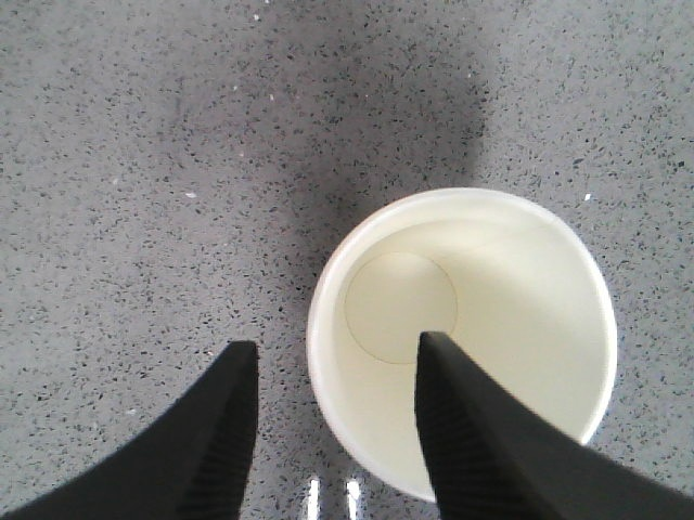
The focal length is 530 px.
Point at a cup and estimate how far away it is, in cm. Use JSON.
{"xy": [473, 264], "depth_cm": 21.3}
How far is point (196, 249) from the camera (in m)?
0.280
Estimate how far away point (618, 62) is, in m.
0.294
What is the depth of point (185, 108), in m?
0.285
